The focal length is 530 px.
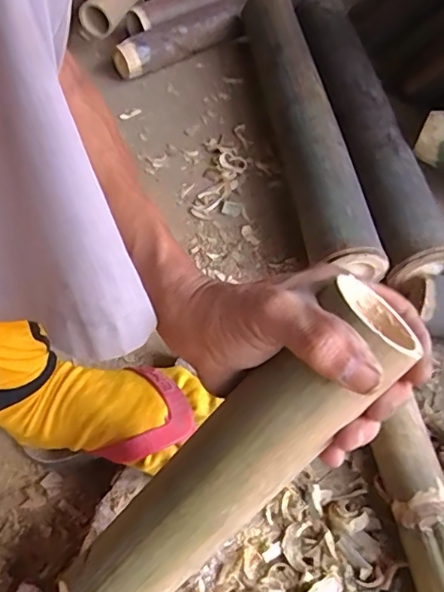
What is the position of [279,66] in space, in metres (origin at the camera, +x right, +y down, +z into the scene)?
(0.076, -0.300, 0.691)

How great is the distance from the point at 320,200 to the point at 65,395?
0.332 metres

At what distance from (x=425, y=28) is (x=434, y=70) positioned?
0.075 m

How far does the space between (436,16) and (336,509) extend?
79.2 centimetres

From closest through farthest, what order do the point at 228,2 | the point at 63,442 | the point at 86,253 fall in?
1. the point at 86,253
2. the point at 63,442
3. the point at 228,2

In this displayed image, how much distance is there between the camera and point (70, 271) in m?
0.227

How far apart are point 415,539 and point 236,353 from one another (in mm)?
264

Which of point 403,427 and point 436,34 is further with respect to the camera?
point 436,34

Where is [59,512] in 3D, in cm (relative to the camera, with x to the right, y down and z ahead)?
(-13.7, 18.3, 44.5)

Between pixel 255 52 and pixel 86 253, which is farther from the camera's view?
pixel 255 52

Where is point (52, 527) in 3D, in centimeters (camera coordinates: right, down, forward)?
(-14.1, 19.2, 43.7)

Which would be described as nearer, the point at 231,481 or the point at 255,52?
the point at 231,481

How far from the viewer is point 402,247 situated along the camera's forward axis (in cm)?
52.6

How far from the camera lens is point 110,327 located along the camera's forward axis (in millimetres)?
245

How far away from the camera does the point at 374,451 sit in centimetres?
45.2

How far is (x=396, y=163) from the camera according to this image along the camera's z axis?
0.589 m

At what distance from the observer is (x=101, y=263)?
0.225 meters

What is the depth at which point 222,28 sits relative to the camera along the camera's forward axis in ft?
2.662

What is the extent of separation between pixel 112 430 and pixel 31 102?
25.5 centimetres

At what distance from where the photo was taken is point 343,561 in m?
0.422

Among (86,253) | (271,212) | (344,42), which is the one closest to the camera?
(86,253)

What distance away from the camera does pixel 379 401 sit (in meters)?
0.239

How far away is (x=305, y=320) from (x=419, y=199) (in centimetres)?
40.8
